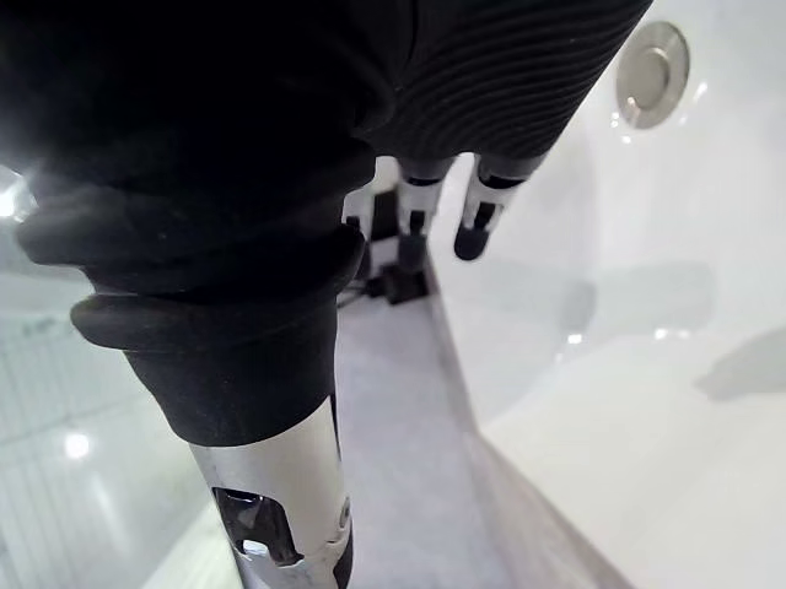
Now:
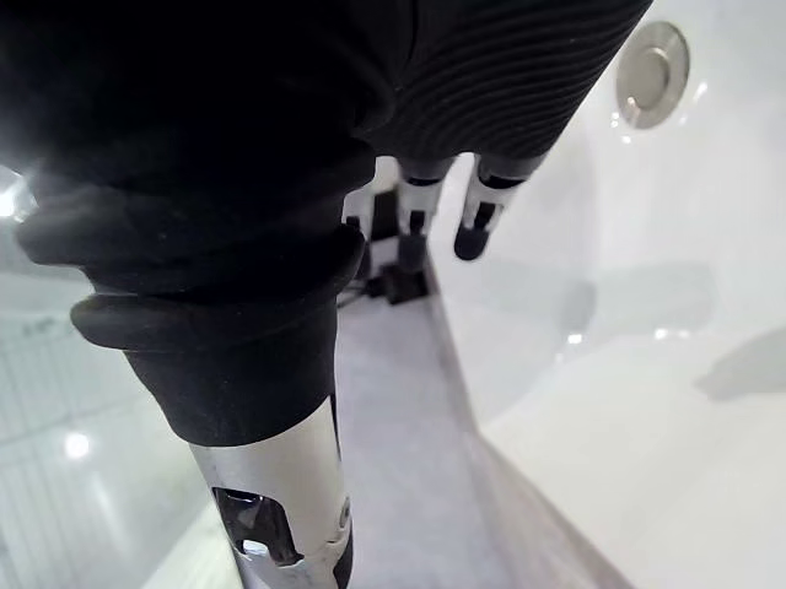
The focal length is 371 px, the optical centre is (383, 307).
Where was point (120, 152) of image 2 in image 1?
on the gripper
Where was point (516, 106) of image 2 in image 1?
on the gripper
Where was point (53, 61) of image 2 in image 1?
on the gripper
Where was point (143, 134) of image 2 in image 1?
on the gripper
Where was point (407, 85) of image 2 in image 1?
on the gripper
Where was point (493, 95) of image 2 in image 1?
on the gripper
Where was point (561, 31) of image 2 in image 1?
on the gripper
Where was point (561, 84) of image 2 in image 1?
on the gripper
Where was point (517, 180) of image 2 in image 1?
on the gripper
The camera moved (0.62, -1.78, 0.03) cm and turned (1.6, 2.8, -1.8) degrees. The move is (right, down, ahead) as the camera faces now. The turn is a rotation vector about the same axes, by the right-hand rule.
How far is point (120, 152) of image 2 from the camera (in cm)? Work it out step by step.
Match in image 1: it moves with the camera, so can't triangulate
Depth by eye ~ 3.9 cm
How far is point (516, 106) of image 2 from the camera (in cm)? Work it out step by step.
Match in image 1: it moves with the camera, so can't triangulate
Depth by eye ~ 7.9 cm
